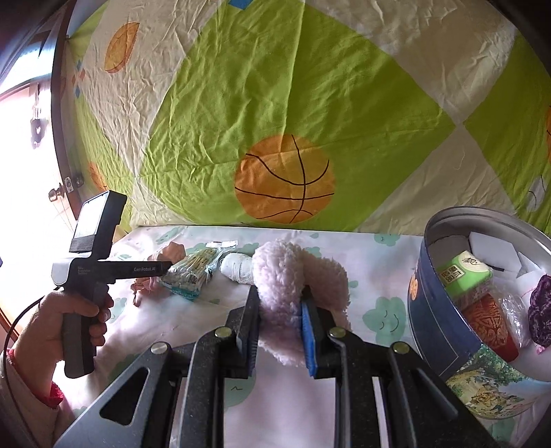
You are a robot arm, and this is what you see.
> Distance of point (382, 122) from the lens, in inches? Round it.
8in.
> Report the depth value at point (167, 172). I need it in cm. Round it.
34cm.
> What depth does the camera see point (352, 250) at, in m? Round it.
0.28m.
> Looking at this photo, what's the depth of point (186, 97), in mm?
245mm.
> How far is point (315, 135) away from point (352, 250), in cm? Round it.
16cm.
